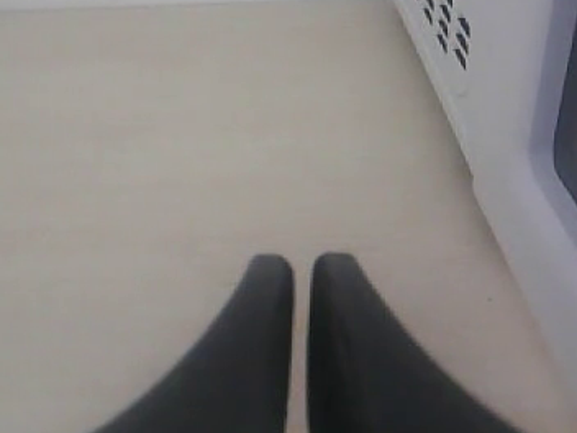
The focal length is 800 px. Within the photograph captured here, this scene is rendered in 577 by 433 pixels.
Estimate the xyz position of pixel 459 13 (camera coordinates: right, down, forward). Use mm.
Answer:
(98, -115, 449)

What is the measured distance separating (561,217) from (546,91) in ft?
0.181

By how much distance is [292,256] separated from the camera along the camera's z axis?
0.418m

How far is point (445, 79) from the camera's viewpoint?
1.610 ft

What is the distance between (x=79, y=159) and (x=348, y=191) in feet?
0.542

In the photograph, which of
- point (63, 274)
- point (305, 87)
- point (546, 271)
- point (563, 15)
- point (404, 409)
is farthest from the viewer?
point (305, 87)

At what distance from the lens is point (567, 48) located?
12.94 inches

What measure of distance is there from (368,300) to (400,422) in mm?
29

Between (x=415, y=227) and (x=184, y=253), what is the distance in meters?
0.123

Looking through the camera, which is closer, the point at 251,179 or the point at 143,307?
the point at 143,307

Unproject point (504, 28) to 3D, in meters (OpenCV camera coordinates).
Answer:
(0.103, -0.089, 0.376)

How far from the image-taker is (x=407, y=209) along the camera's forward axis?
17.58 inches

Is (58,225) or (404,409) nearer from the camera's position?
(404,409)

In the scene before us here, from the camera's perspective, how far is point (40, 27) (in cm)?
64.0

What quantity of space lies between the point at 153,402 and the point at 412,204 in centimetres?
38.1

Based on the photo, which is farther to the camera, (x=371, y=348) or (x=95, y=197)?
(x=95, y=197)

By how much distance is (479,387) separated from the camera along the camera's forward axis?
1.153ft

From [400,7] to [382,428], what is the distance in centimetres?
57.2

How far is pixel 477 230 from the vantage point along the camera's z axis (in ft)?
1.410

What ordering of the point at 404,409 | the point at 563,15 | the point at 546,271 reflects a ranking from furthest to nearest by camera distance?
the point at 546,271, the point at 563,15, the point at 404,409

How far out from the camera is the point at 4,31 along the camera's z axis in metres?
0.636

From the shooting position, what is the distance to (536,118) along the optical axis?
0.360 metres

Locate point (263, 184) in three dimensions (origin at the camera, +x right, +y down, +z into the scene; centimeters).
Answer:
(-1.5, -1.9, 46.8)
